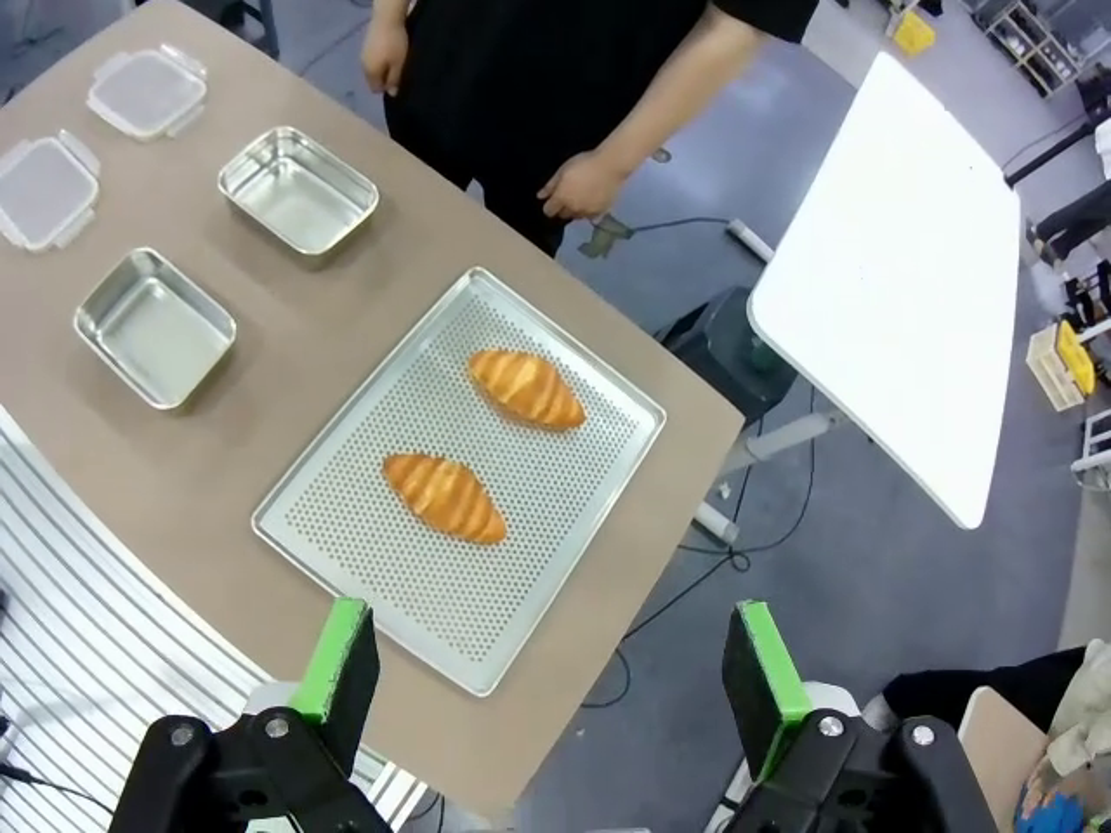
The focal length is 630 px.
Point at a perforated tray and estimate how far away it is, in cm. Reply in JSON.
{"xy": [460, 603], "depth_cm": 64.5}
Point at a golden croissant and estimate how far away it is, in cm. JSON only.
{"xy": [441, 490], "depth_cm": 62.5}
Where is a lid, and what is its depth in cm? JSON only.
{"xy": [148, 94], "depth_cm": 67.8}
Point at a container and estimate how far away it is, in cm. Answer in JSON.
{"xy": [157, 328], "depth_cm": 61.4}
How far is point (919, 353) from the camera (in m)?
1.005
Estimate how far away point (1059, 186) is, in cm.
354.3
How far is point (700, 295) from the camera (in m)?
2.025
